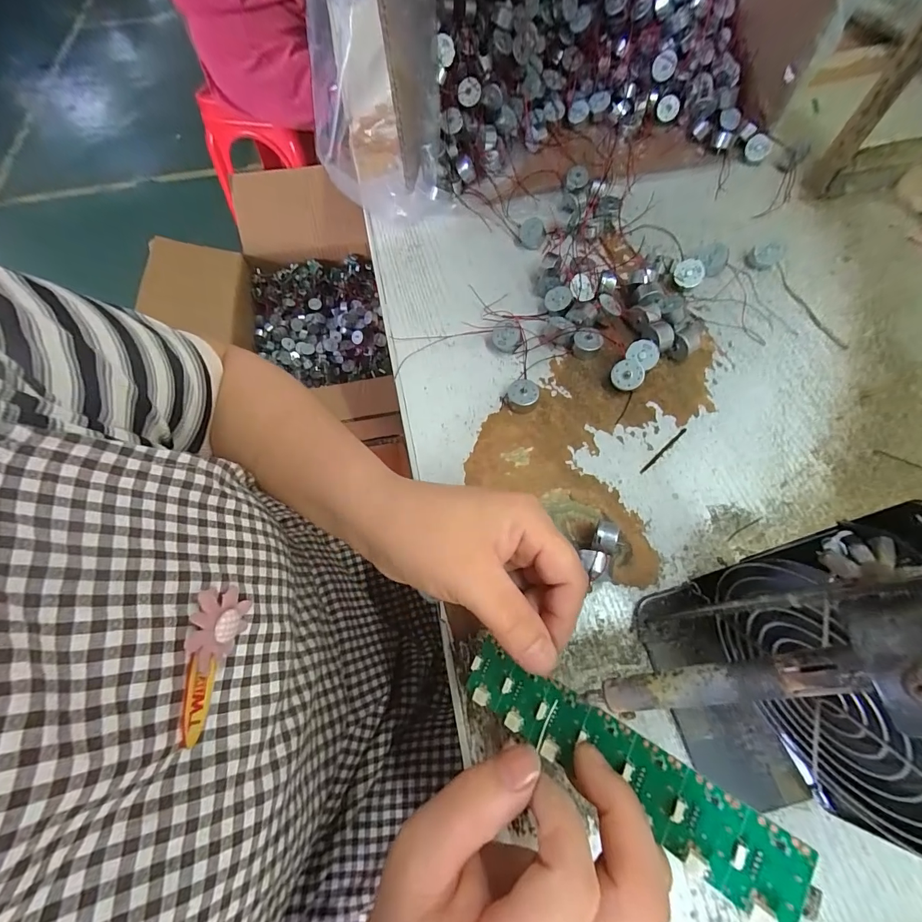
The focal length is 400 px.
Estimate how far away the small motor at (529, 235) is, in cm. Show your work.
Edge pixels: (531, 217), (530, 250)
Physical size: about 3.2 cm
Apparent size = sqrt((531 - 530)^2 + (250 - 217)^2) = 33 px
Depth = focal length * physical size / apparent size = 400 * 3.2 / 33 = 38.8 cm
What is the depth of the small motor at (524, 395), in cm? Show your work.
Edge pixels: (504, 395), (539, 395)
Physical size: about 2.7 cm
Apparent size = 539 - 504 = 35 px
Depth = focal length * physical size / apparent size = 400 * 2.7 / 35 = 30.9 cm
